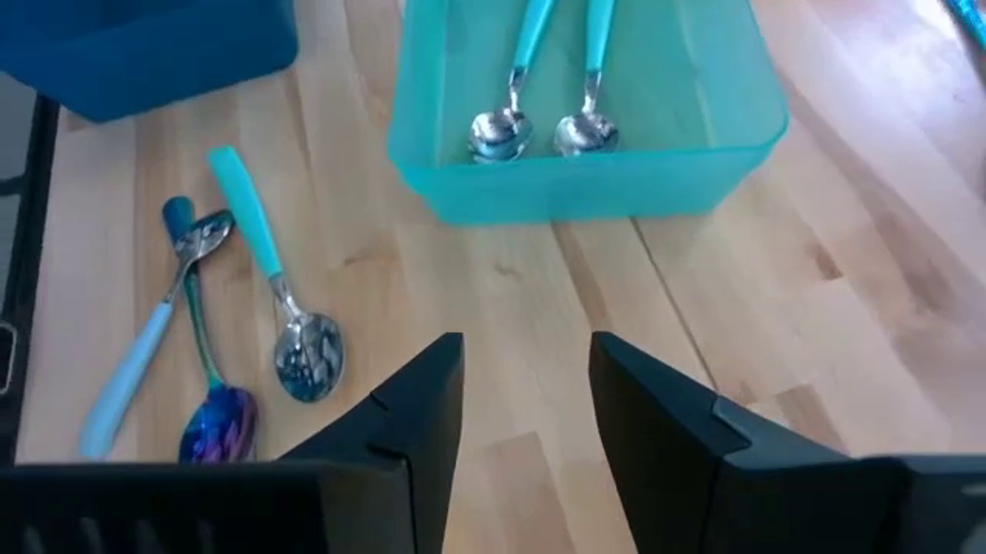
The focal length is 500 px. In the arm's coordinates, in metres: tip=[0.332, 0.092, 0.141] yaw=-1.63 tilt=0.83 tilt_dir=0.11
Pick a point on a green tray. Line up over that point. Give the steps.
Green tray: pixel (663, 93)
Going straight down, the gripper lands at: (570, 447)
Offset right in the image ~ 0.073 m
Offset up in the image ~ 0.212 m
Image right, in the arm's axes = (cos(yaw), sin(yaw)) = (cos(-1.63), sin(-1.63)) = (-0.059, -0.998)
Image up, in the arm's axes = (-sin(yaw), cos(yaw)) = (0.998, -0.059)
Move = offset right * image right + offset up * image up = 0.073 * (-0.059, -0.998) + 0.212 * (0.998, -0.059) = (0.207, -0.085) m
Goal = tip + move = (0.332, 0.092) + (0.207, -0.085) = (0.539, 0.007) m
Distance to move = sqrt(0.207**2 + (-0.085)**2) = 0.224 m
Already lined up (within 0.02 m)? 0.224 >= 0.02, so no
